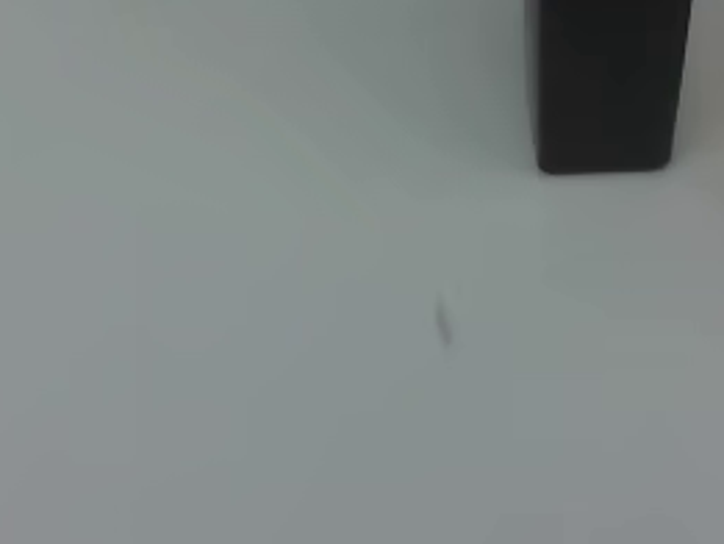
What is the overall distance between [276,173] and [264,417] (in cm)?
7.0

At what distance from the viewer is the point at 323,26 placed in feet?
1.514

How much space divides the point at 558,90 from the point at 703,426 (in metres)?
0.084

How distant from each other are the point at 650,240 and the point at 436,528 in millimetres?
92

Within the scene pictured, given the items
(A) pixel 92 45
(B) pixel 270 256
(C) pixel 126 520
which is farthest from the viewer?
(A) pixel 92 45

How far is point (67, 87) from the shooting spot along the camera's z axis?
17.90 inches

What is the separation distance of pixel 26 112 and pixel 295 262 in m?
0.090

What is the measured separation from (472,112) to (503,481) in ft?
0.345

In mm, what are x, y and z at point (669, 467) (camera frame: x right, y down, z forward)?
(68, 43, 387)

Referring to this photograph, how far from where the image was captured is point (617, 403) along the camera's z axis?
396 mm

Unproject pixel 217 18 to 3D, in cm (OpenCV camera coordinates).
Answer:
(-4.0, -7.1, 46.5)

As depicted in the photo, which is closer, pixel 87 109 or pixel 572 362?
pixel 572 362

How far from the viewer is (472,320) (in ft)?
1.343

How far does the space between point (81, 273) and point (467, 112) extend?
109 mm

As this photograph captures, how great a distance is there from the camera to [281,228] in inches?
16.80

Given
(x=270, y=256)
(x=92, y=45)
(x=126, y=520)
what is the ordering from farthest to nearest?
(x=92, y=45), (x=270, y=256), (x=126, y=520)

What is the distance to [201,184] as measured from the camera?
0.435m

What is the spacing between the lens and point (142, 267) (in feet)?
1.385

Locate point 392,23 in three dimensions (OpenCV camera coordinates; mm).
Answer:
(8, -68, 461)

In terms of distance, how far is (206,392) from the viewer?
403 mm

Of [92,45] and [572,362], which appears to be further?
[92,45]

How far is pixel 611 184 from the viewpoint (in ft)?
1.407
